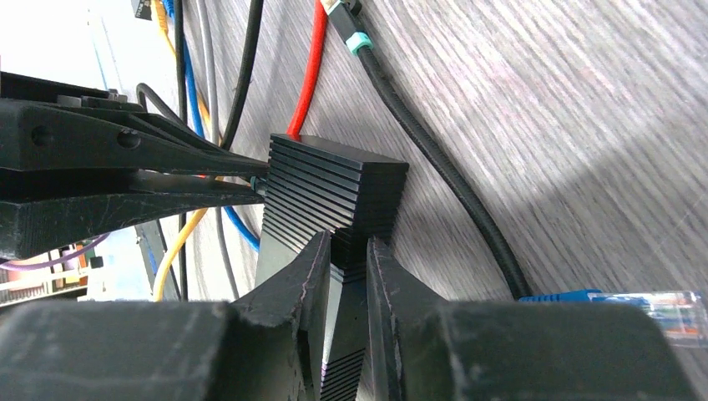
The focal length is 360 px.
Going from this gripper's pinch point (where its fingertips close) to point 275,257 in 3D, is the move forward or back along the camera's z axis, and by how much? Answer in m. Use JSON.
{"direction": "forward", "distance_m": 0.030}

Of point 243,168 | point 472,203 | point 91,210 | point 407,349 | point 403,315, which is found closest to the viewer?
point 407,349

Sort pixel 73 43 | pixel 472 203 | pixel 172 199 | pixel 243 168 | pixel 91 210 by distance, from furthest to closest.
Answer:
pixel 73 43 > pixel 243 168 > pixel 172 199 > pixel 91 210 > pixel 472 203

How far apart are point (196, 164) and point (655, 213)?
0.183 metres

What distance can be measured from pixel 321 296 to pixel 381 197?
0.176 feet

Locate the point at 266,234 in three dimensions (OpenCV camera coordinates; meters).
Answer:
(-0.046, 0.017, 0.185)

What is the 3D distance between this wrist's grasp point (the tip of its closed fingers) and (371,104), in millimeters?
64

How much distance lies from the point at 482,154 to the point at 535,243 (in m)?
0.035

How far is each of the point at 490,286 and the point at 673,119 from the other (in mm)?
73

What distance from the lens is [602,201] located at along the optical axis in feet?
0.338

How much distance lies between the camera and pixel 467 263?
138 millimetres

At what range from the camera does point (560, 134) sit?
4.28 inches

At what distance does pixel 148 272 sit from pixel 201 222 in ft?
0.818

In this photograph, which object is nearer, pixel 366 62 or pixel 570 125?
pixel 570 125

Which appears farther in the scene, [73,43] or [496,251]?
[73,43]

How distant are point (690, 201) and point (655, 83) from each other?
1.22 inches

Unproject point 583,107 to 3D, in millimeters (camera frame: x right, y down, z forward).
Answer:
(66, -27, 104)

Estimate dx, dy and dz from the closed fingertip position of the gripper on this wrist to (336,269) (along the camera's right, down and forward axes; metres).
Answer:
(-0.005, 0.010, -0.004)

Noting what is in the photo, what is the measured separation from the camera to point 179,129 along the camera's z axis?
20.9 centimetres

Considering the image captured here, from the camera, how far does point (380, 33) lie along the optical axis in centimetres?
15.6

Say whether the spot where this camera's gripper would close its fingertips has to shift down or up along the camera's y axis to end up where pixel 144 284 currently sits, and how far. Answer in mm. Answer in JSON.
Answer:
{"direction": "down", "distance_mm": 111}

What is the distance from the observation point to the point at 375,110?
0.164 m

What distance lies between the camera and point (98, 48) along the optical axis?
605mm

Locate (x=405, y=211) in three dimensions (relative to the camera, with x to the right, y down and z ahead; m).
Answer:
(0.021, 0.004, 0.157)

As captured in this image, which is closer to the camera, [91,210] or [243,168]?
[91,210]

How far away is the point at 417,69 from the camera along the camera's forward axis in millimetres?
144

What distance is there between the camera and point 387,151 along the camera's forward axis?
0.528 feet
